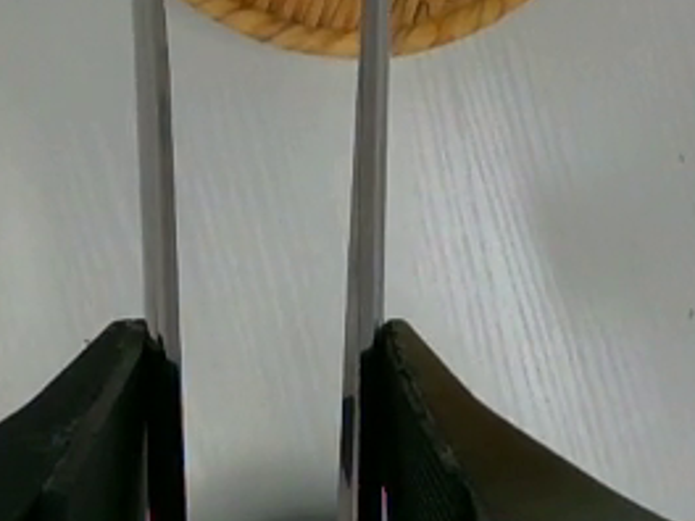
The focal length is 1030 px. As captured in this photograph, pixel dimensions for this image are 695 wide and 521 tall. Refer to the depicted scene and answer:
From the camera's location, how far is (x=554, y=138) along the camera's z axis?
0.35 metres

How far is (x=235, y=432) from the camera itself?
1.119 feet

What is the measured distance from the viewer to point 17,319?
32.1 cm

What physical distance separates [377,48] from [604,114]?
8.7 centimetres

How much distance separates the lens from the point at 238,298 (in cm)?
33.6

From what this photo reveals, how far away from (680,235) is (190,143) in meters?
0.17

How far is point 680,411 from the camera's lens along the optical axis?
37.4 centimetres

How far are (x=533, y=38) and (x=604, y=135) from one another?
4.1 centimetres

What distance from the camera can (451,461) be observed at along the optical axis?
96 mm

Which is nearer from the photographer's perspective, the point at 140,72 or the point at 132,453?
the point at 132,453

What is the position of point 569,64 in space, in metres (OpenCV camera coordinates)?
(0.074, -0.066, 0.350)

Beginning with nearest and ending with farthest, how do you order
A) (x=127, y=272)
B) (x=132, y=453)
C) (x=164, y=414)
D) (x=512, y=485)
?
(x=512, y=485), (x=132, y=453), (x=164, y=414), (x=127, y=272)

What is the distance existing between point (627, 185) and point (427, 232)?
2.83 inches

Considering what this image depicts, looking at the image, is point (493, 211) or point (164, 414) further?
point (493, 211)

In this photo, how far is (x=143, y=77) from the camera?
31.7 cm

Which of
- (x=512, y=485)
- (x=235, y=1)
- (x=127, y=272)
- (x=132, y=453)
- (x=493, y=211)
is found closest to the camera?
(x=512, y=485)

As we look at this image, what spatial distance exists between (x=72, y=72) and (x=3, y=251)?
2.39 inches

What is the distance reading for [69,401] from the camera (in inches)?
4.32

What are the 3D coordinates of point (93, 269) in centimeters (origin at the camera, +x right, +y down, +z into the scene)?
(-8.2, 0.3, 32.5)

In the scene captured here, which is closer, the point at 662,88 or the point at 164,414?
the point at 164,414

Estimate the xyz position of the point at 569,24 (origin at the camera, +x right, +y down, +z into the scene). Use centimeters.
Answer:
(7.4, -7.9, 34.8)

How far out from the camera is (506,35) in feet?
1.13

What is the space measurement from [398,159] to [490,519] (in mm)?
265
